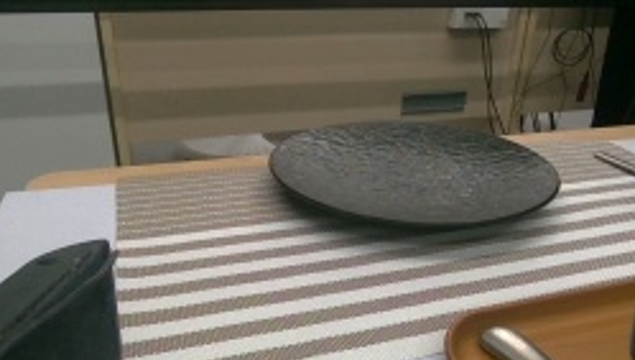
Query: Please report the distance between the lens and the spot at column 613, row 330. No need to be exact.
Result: 10 inches.
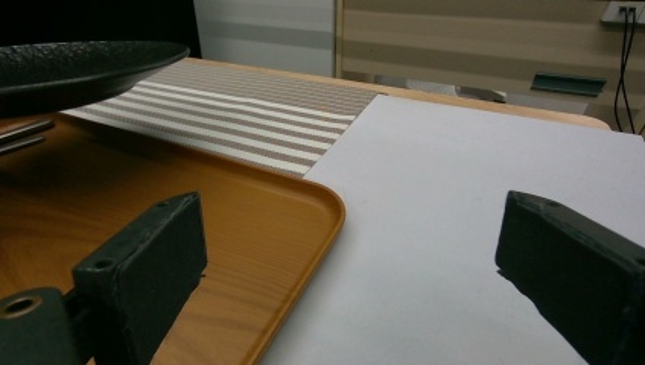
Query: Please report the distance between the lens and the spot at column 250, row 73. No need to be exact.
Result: 20 inches.
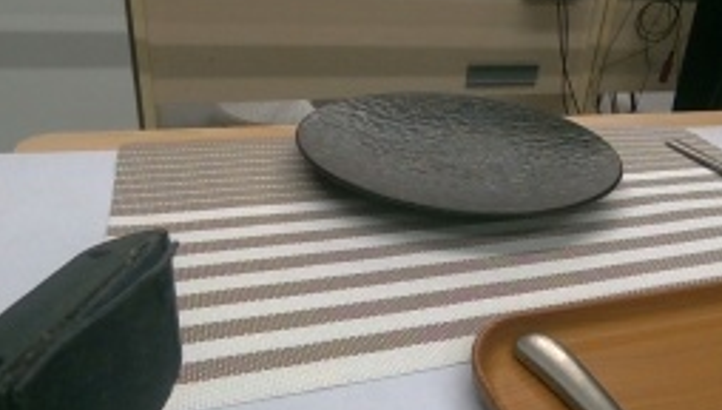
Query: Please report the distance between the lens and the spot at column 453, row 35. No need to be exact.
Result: 61 inches.
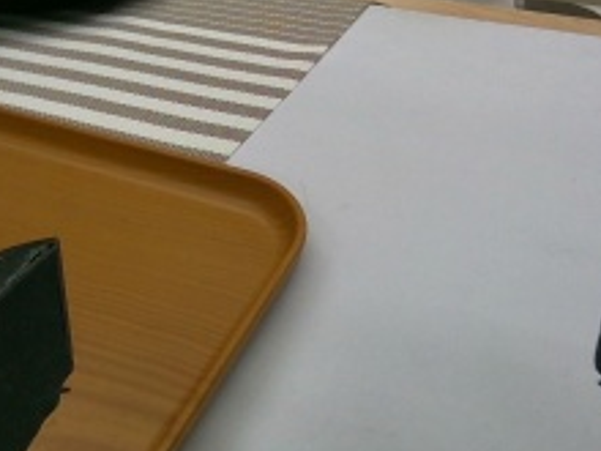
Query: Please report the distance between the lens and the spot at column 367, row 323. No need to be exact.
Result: 7 inches.
